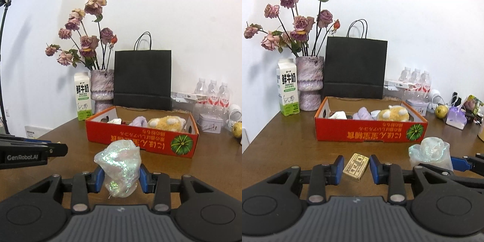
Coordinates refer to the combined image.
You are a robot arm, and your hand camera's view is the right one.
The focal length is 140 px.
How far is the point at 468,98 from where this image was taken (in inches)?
28.56

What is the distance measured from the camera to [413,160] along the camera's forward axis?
0.572ft

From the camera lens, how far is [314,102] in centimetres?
58.2

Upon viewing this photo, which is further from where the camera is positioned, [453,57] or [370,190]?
[453,57]

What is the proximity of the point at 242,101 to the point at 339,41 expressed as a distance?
665mm

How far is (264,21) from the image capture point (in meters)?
0.449

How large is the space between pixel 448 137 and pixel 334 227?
0.549 meters

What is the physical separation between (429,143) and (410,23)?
71.3 centimetres

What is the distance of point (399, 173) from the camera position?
8.8 centimetres

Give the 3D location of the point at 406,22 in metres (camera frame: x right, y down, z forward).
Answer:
(0.241, -0.526, 0.581)

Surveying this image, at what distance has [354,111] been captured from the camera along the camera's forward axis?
23.25 inches

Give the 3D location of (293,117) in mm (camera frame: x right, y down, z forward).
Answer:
(-276, -14, 509)

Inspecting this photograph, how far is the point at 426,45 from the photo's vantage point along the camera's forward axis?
64.4 cm

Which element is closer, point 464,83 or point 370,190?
point 370,190

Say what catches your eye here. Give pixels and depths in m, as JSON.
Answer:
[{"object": "white cloth", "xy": [338, 115], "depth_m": 0.452}, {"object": "lilac cloth", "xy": [362, 113], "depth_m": 0.446}, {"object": "black bag", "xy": [356, 68], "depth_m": 0.548}, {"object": "tan packet", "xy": [356, 169], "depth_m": 0.142}, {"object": "red box", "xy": [371, 130], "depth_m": 0.379}, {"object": "yellow plush", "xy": [393, 113], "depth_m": 0.416}]

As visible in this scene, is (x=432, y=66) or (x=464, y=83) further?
(x=464, y=83)

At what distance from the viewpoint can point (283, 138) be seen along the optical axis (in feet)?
1.207

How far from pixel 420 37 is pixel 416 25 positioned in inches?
3.02
